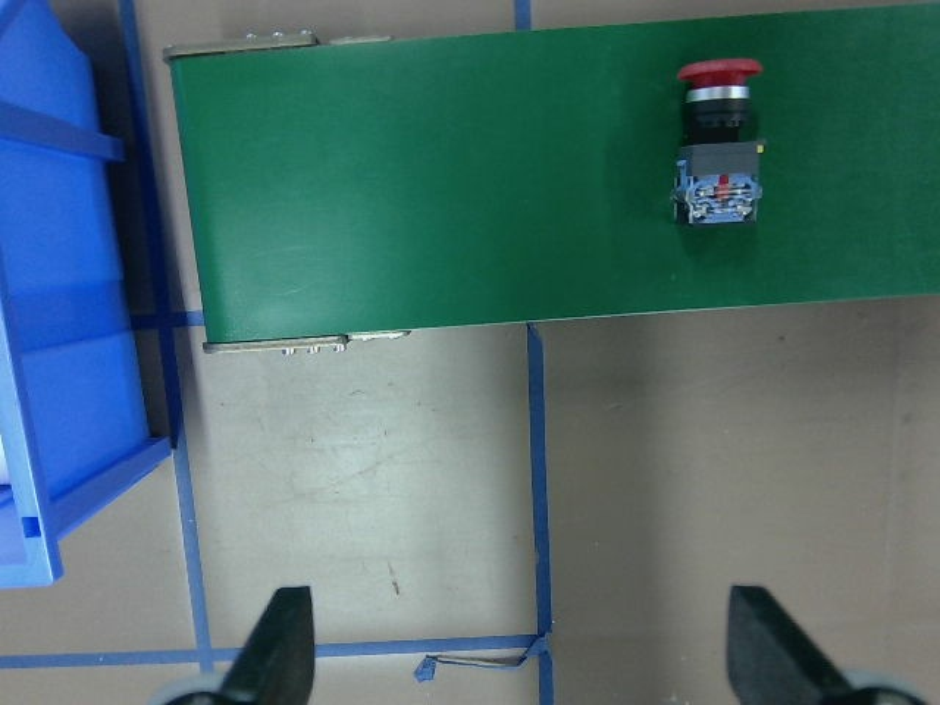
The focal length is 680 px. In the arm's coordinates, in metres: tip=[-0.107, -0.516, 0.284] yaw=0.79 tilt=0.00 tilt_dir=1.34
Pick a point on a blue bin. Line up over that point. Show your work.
Blue bin: pixel (77, 441)
Where the gripper would land: (495, 392)
Offset right in the image ≈ -0.228 m
Offset up in the image ≈ -0.007 m
Image right, in the arm's axes = (cos(yaw), sin(yaw)) = (cos(0.79), sin(0.79)) = (0.704, 0.710)
Image up, in the arm's axes = (-sin(yaw), cos(yaw)) = (-0.710, 0.704)
Move = offset right × image right + offset up × image up = -0.228 × (0.704, 0.710) + (-0.007) × (-0.710, 0.704) = (-0.156, -0.167) m
New position = tip + move = (-0.107, -0.516) + (-0.156, -0.167) = (-0.263, -0.683) m
Length of the move = √((-0.156)² + (-0.167)²) = 0.229 m
Lined up before moving (within 0.02 m)? 0.229 ≥ 0.02, so no
